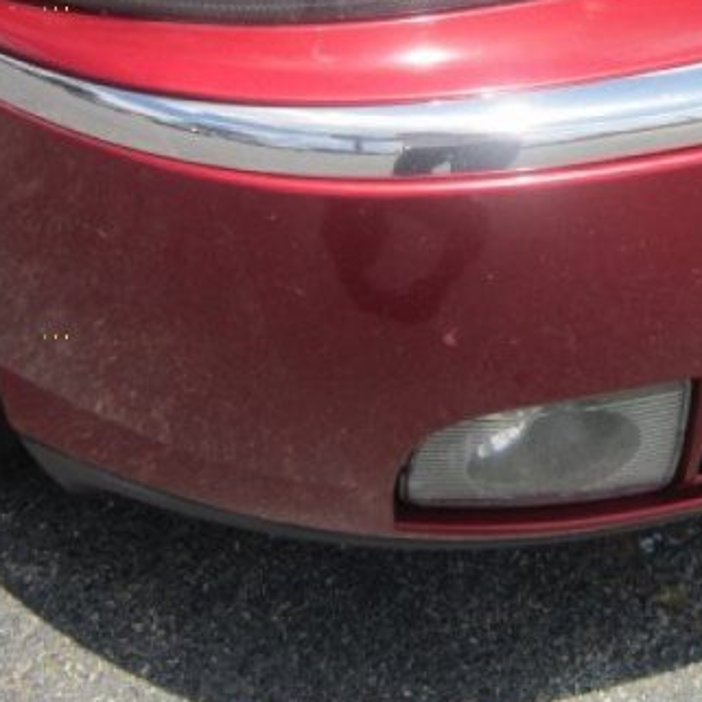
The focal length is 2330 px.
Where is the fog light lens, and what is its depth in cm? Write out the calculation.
Pixel: (554, 451)
Endpoints: (403, 480), (685, 425)
Apparent span = √((685 − 403)² + (480 − 425)²) = 287 px
Physical span ≈ 16.3 cm
Distance from the camera = focal length × physical span / apparent span = 2330 × 16.3 / 287 = 132.3 cm
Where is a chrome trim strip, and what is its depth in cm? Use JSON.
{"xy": [571, 106], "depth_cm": 115.9}
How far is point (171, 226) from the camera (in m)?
1.203
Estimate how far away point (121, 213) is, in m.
1.213
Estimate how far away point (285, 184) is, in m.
1.169
